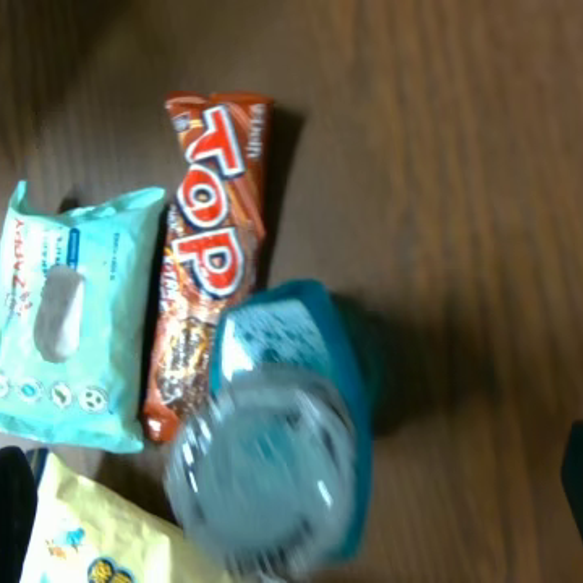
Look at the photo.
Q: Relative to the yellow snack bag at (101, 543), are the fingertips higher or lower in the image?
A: Higher.
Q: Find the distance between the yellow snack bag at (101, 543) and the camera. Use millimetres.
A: 222
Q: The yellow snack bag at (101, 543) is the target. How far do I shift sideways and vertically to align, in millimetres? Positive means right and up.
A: (-77, -119)
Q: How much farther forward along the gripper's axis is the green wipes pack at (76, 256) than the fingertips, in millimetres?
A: 146
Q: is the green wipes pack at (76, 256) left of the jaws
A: Yes.
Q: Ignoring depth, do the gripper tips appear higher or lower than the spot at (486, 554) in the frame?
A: Higher.
